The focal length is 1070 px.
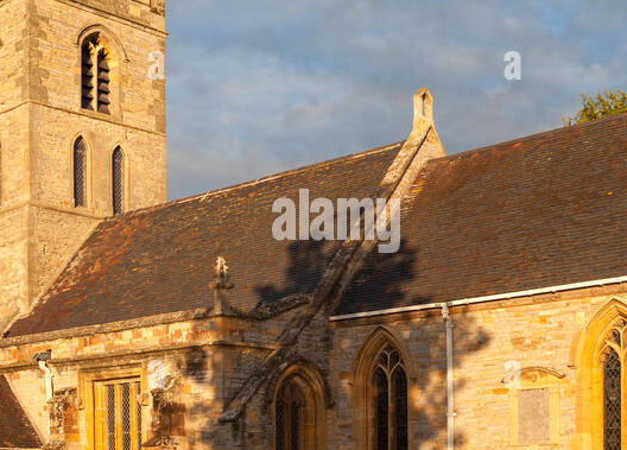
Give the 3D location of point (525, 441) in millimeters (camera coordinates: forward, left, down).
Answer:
(20779, -4173, 4255)

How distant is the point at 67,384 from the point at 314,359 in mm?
6943

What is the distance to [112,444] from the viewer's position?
2628cm

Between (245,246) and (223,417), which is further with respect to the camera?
(245,246)

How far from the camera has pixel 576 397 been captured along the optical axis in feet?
66.4

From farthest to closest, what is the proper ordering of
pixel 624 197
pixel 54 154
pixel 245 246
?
1. pixel 54 154
2. pixel 245 246
3. pixel 624 197

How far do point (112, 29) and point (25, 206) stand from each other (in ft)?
23.8

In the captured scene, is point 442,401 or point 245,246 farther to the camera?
point 245,246

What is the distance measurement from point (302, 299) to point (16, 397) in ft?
30.8

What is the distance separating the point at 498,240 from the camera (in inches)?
912

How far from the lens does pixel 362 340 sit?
23899 millimetres

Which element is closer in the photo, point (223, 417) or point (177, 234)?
point (223, 417)

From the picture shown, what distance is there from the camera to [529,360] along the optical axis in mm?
20917

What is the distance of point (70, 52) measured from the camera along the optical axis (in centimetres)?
3543

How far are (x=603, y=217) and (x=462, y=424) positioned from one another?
512 centimetres

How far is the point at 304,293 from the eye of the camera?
24446 mm

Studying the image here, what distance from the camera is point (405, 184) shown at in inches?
1069

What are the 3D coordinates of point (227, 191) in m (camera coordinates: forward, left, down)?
(31.38, 2.51, -0.96)

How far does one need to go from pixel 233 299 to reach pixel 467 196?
6.12m

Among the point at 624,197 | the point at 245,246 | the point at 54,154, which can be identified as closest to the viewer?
the point at 624,197

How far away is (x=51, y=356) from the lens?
27437mm

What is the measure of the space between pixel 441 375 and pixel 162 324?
6.54m

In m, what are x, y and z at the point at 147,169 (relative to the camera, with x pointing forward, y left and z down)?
(37.36, 5.74, -1.92)
